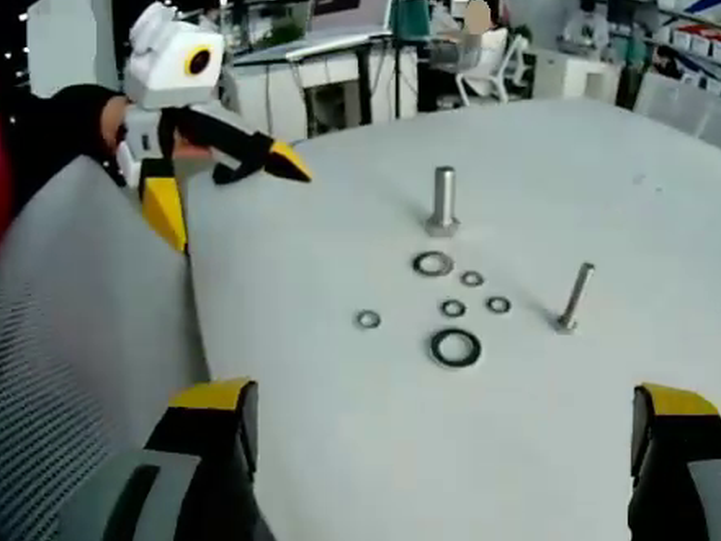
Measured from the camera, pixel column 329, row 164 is 49.0 cm away.
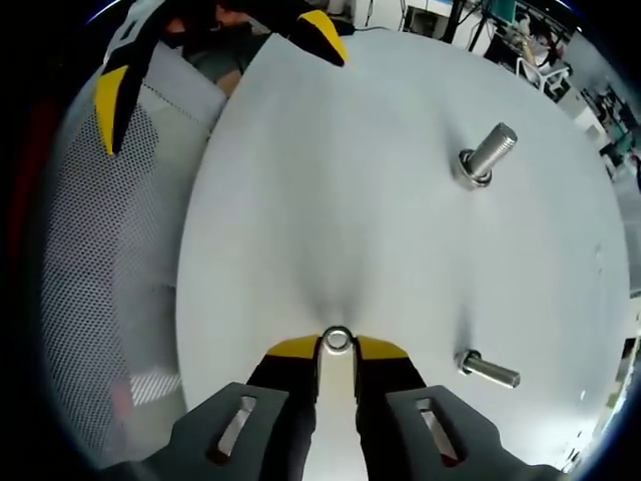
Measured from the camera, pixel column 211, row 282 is 13.6 cm away.
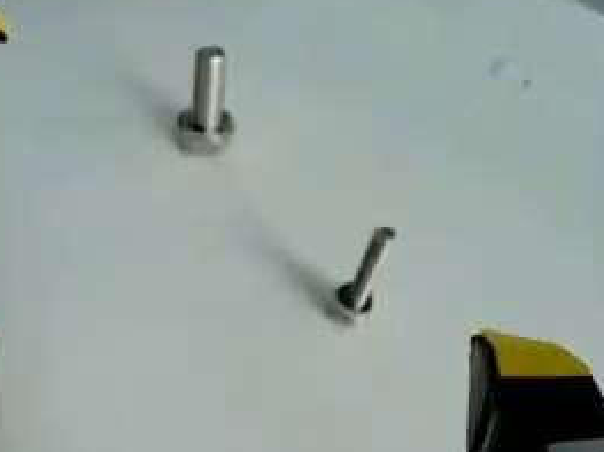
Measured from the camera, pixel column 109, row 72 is 34.5 cm away.
